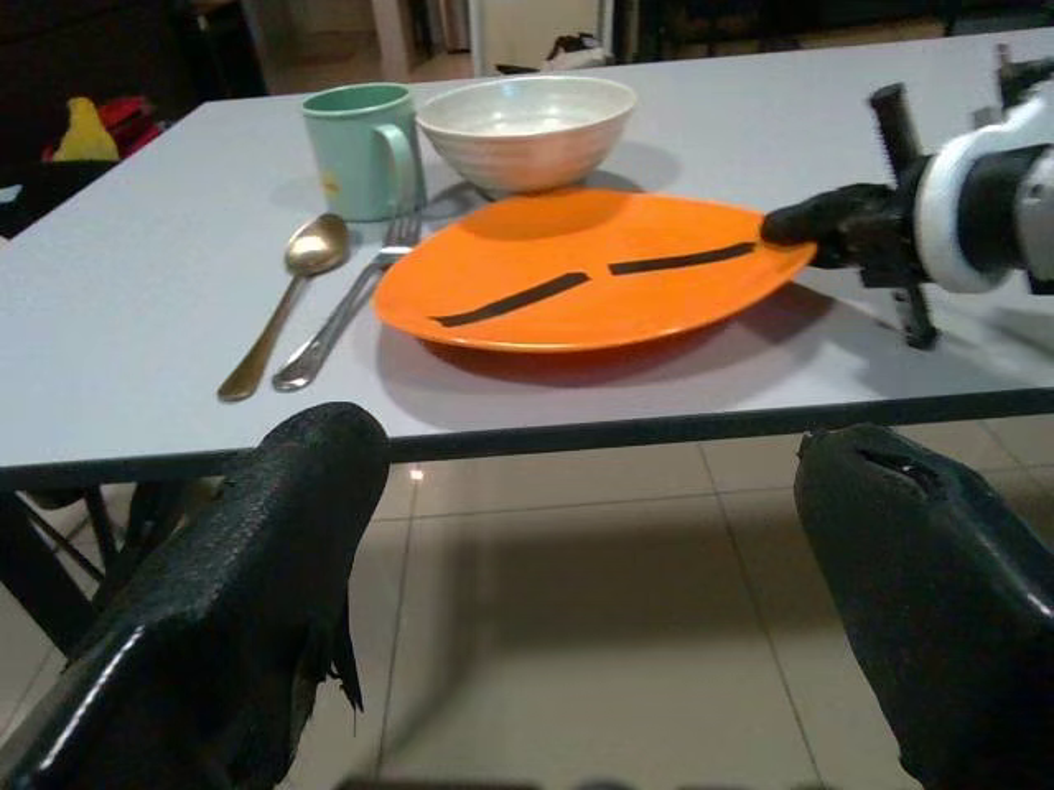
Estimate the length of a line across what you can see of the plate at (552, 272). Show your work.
True span ≈ 22.4 cm
Edge pixels: (378, 290), (812, 246)
Apparent span = sqrt((812 - 378)^2 + (290 - 246)^2) = 436 px
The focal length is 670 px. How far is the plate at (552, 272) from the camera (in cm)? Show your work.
Depth = focal length * true span / apparent span = 670 * 22.4 / 436 = 34.4 cm
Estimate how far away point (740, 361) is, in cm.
31.4
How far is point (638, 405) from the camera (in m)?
0.30
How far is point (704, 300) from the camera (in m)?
0.34
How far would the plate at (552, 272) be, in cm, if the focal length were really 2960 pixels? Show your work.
Depth = focal length * true span / apparent span = 2960 * 22.4 / 436 = 152.1 cm
